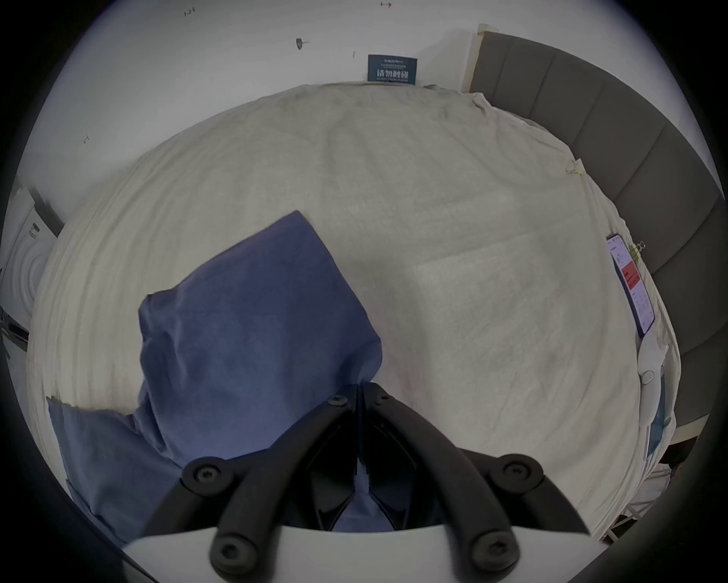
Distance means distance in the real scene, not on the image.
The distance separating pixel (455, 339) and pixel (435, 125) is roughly 34 centimetres.
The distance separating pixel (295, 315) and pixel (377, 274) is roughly 6 centimetres.
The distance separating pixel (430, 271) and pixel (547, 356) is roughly 12 centimetres.
